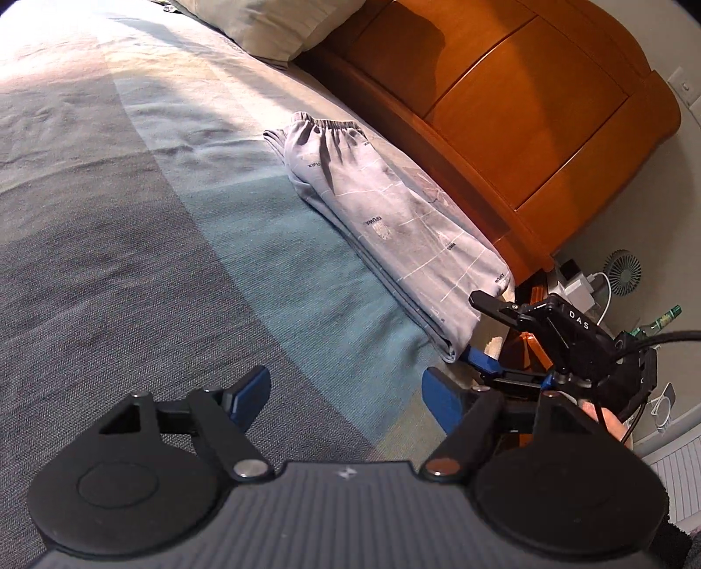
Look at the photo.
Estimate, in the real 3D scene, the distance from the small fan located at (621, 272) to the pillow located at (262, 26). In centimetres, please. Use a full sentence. In the real scene, the small fan located at (621, 272) and the pillow located at (262, 26) are separated by 91.1 centimetres, point to point.
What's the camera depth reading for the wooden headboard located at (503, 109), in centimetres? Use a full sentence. The wooden headboard located at (503, 109) has a depth from the camera of 49.2 centimetres.
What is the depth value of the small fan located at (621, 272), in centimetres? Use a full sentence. Along the camera's viewing axis, the small fan located at (621, 272) is 51.2 centimetres out.
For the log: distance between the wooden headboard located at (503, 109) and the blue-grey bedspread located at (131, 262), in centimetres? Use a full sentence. The wooden headboard located at (503, 109) and the blue-grey bedspread located at (131, 262) sit about 63.2 centimetres from each other.
